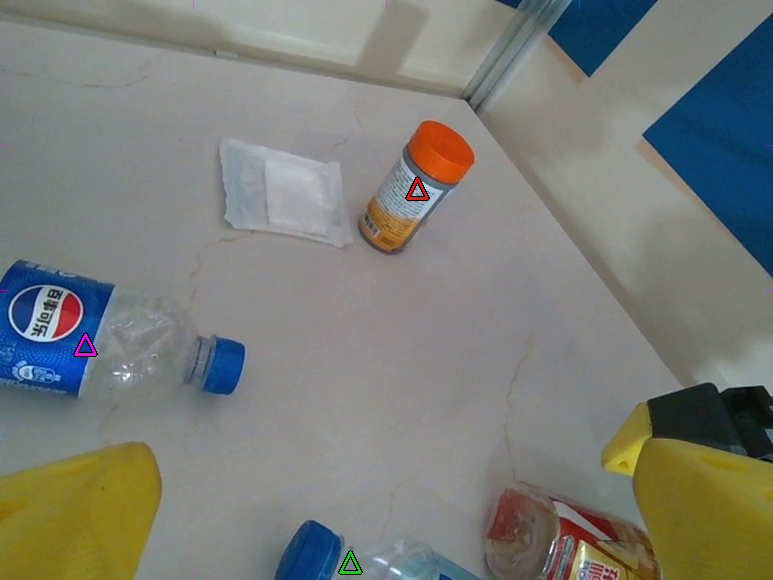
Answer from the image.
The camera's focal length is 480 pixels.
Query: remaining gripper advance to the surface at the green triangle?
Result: Approximately 74 millimeters
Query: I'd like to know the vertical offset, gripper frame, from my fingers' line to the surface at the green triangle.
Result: Down 138 millimeters
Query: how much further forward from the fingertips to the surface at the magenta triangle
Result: Approximately 108 millimeters
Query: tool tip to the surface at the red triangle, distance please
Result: Approximately 297 millimeters
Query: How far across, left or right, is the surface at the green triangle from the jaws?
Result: Left 19 millimeters
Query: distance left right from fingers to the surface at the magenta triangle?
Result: Left 137 millimeters
